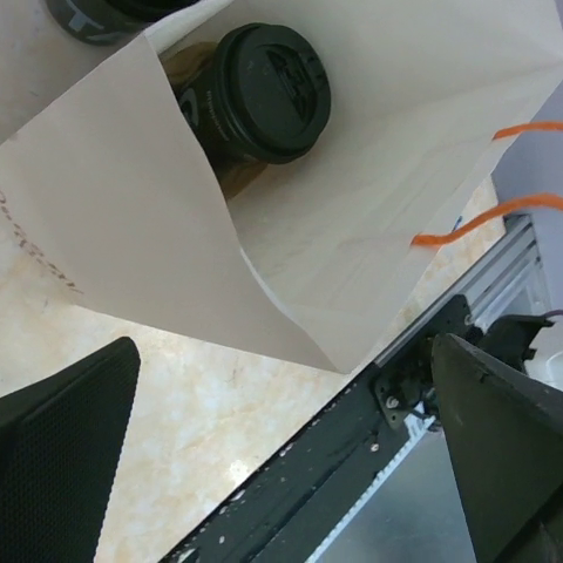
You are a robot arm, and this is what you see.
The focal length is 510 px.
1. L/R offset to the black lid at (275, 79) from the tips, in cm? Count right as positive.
-0.7
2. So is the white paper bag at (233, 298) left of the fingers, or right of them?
left
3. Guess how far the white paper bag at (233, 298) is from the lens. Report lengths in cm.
16.4
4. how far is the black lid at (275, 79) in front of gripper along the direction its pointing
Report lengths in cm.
22.5
